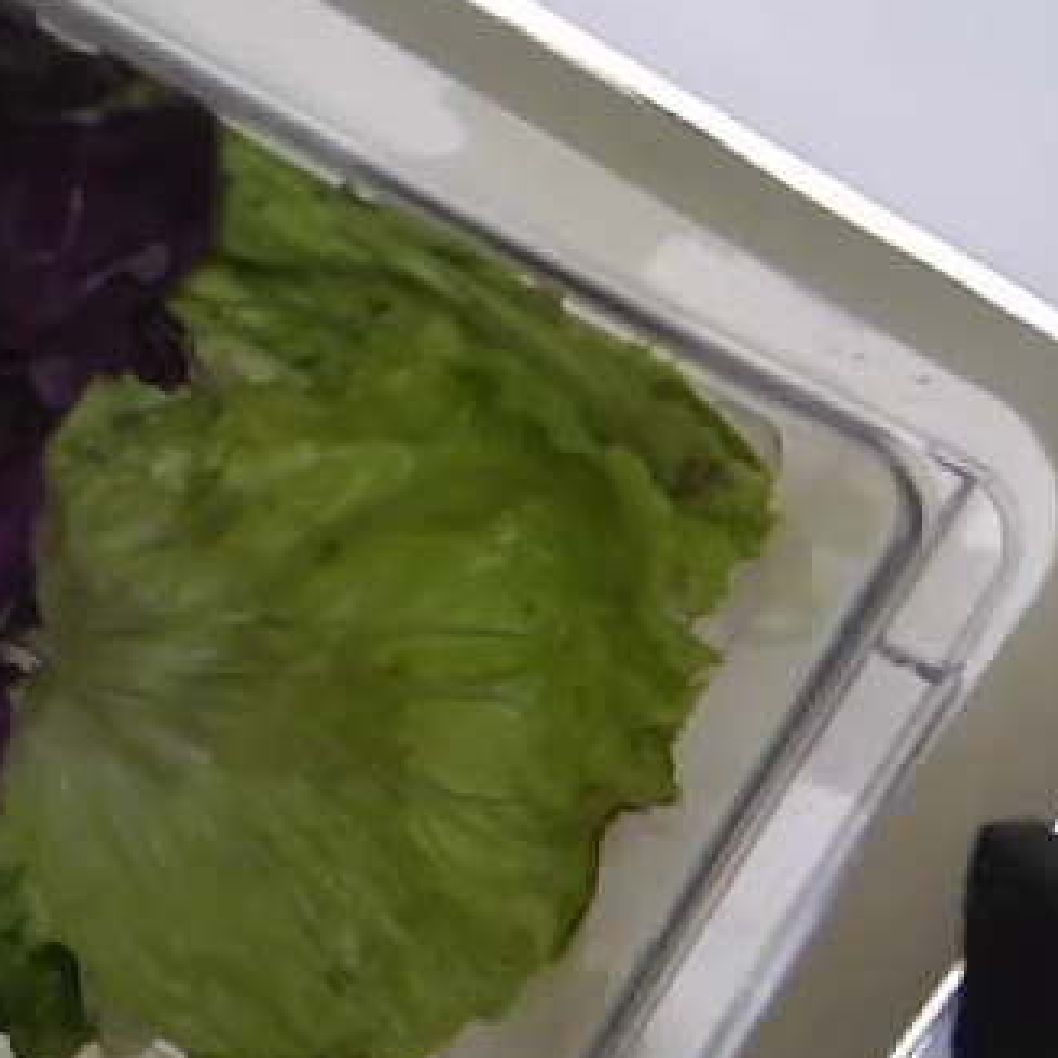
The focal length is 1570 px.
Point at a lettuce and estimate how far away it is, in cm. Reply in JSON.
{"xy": [357, 719], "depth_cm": 18.3}
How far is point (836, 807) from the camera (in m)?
0.214
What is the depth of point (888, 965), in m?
0.215
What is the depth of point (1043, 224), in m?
0.198
